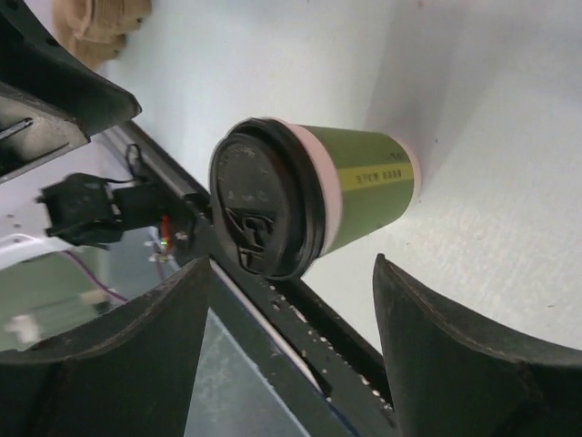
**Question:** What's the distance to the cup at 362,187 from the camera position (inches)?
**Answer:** 8.3

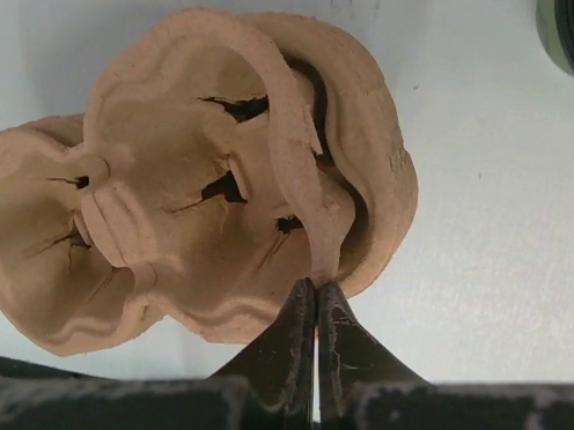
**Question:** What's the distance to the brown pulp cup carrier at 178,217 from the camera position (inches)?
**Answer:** 7.0

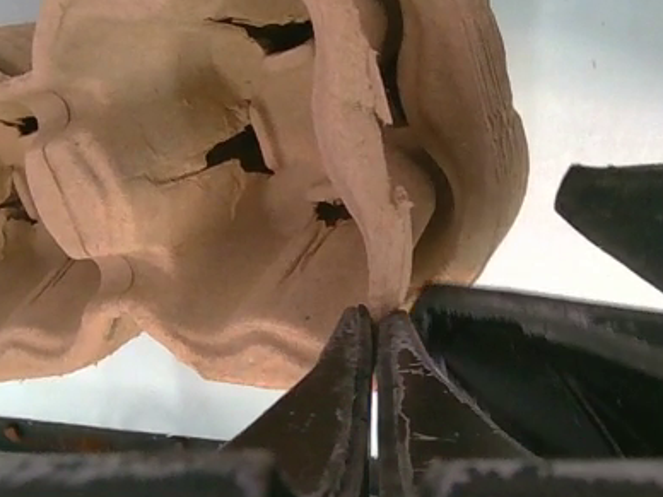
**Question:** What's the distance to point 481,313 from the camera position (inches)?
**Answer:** 5.3

